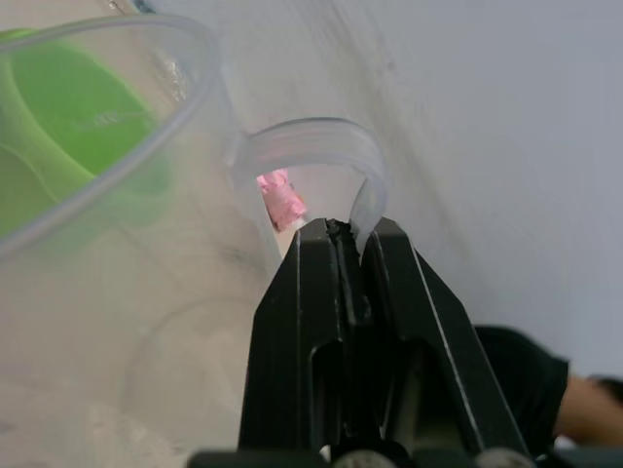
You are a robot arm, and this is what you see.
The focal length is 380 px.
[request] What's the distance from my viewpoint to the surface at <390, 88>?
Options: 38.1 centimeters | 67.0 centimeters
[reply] 67.0 centimeters
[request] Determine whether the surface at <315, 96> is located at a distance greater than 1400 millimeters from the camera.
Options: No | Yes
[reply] No
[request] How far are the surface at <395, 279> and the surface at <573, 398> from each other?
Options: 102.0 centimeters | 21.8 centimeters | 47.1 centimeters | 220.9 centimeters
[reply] 102.0 centimeters
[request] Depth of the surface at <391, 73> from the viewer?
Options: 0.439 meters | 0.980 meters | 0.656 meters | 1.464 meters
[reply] 0.656 meters
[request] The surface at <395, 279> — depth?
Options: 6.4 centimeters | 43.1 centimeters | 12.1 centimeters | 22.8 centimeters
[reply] 6.4 centimeters
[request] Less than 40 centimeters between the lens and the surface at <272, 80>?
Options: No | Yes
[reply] No
